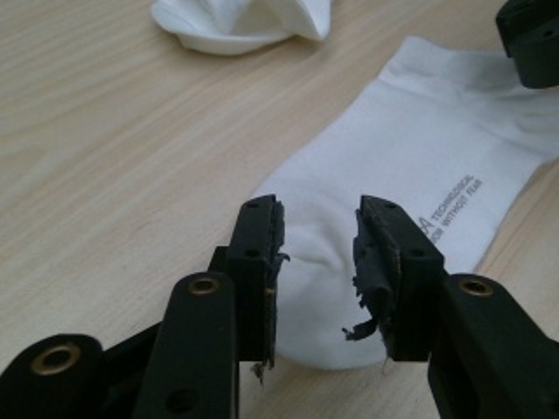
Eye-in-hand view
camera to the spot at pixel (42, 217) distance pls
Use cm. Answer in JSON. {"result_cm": 14.3}
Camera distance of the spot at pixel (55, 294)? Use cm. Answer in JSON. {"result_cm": 12.8}
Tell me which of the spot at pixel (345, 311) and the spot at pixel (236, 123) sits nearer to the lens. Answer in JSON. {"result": "spot at pixel (345, 311)"}
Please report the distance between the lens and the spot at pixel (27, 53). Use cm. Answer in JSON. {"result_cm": 19.1}
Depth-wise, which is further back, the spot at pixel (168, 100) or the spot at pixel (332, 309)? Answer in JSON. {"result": "spot at pixel (168, 100)"}
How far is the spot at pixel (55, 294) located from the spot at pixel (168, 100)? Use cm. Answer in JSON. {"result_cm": 9.6}
